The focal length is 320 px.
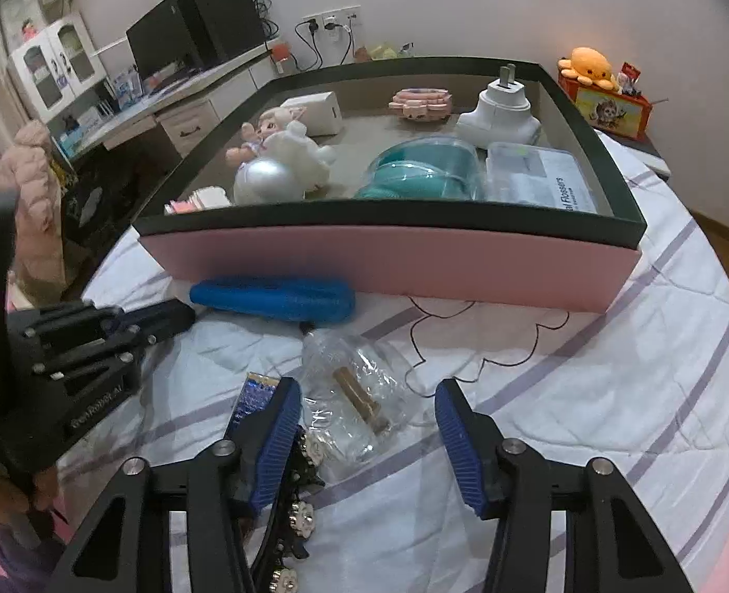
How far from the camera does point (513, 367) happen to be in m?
0.103

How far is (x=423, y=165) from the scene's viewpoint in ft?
0.379

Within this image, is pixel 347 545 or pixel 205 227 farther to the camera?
pixel 205 227

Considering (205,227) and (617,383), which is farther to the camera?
(205,227)

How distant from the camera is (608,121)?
0.590 metres

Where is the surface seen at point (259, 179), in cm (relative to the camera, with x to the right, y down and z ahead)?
(-5.2, -5.9, 14.7)

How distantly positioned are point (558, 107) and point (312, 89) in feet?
0.643

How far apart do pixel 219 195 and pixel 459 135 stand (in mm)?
149

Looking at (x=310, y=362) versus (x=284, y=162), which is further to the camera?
(x=284, y=162)

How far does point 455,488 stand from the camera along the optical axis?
0.277 feet

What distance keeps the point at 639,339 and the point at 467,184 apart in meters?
0.096

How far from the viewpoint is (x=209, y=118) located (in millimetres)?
717

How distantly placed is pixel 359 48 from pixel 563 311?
3.287 ft

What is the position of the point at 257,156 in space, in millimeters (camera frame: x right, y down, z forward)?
(-70, -92, 187)

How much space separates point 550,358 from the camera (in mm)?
101

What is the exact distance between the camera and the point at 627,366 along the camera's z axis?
0.090 m

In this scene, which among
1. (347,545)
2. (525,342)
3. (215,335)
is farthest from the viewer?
(215,335)

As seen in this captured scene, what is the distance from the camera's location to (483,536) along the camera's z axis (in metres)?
0.073

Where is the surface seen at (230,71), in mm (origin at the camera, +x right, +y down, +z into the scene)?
(-395, -667, 716)

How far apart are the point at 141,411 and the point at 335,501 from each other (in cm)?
10.3

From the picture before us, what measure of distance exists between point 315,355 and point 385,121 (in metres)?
0.191

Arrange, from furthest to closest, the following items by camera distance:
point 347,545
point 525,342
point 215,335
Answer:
1. point 215,335
2. point 525,342
3. point 347,545

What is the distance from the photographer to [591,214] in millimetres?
78
